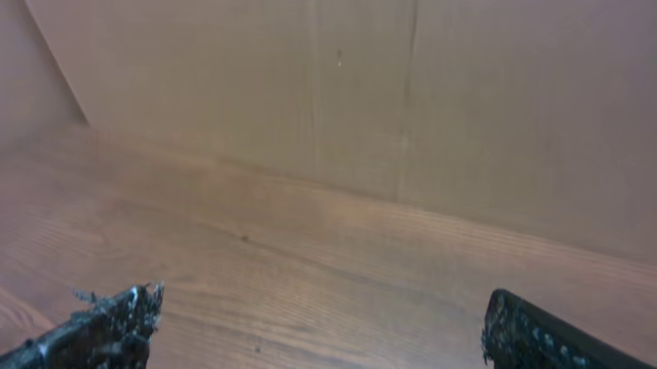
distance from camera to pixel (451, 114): 43.7 cm
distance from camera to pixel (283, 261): 47.3 cm
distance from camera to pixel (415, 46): 40.8 cm
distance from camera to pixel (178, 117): 68.3 cm
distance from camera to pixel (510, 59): 37.2 cm
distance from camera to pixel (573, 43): 33.9 cm
